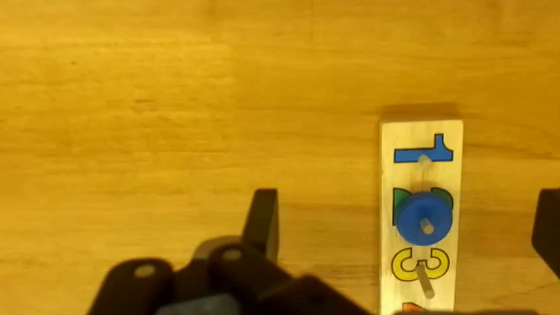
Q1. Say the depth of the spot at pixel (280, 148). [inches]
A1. About 12.9 in.

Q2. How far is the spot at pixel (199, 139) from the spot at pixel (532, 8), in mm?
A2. About 231 mm.

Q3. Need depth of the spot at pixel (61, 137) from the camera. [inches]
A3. About 13.2 in.

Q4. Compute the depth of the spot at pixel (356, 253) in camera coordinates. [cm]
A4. About 34.6 cm.

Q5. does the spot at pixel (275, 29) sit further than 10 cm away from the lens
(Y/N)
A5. Y.

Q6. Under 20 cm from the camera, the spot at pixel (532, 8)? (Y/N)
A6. N.

